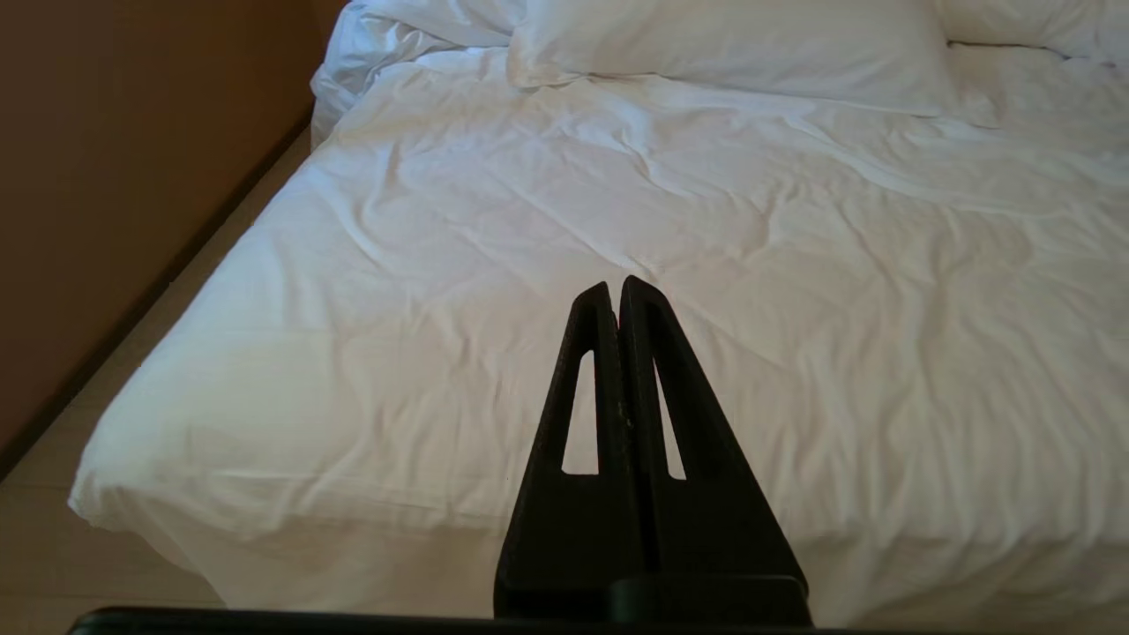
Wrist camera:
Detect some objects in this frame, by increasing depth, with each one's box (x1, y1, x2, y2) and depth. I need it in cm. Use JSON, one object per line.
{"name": "white duvet", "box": [71, 49, 1129, 632], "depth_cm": 54.3}
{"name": "white pillow", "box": [507, 0, 991, 125], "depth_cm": 89.8}

